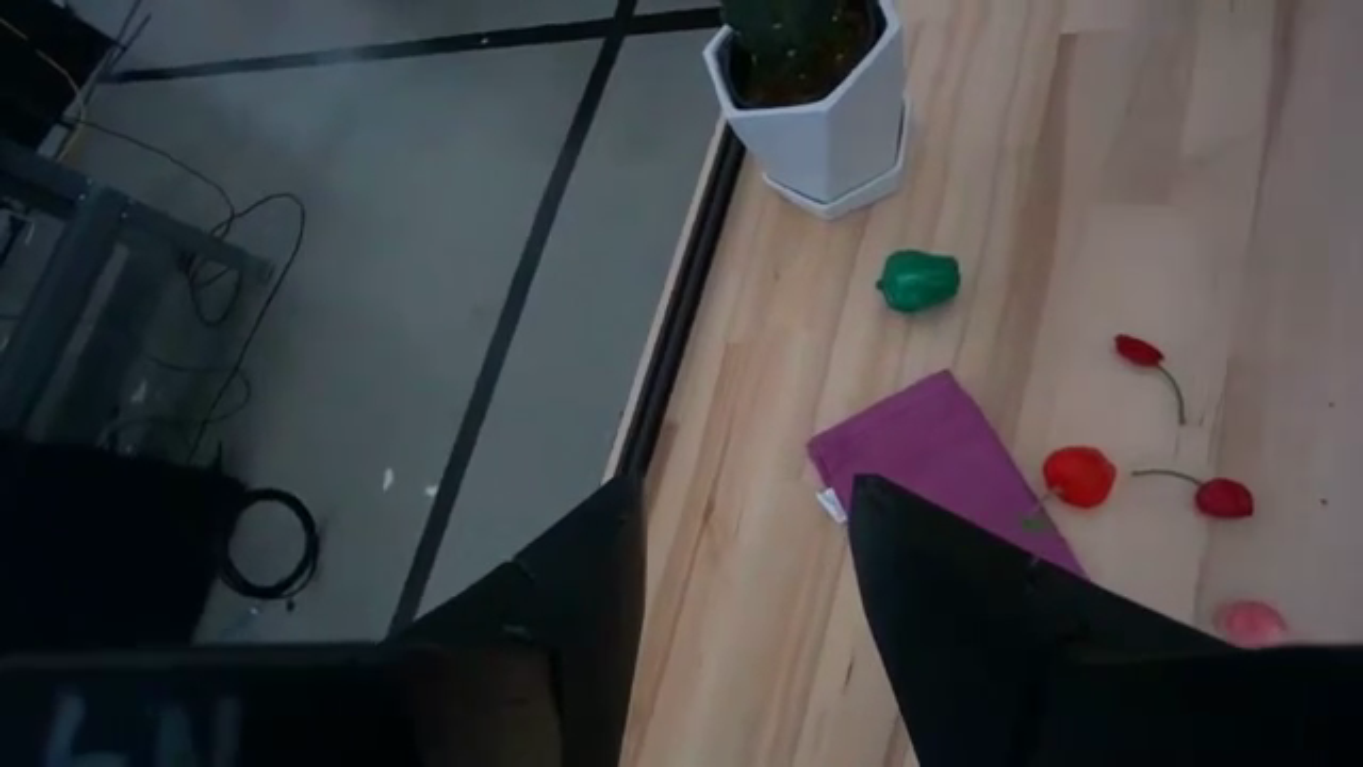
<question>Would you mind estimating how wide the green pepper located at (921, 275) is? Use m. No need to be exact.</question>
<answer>Looks like 0.06 m.</answer>
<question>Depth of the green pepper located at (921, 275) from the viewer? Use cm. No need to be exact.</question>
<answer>The camera is 49 cm from the green pepper located at (921, 275).</answer>
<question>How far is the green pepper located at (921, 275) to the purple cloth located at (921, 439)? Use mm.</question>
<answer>About 118 mm, straight-line.</answer>
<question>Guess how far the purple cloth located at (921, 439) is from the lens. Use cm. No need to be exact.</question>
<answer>Roughly 49 cm from the viewpoint.</answer>
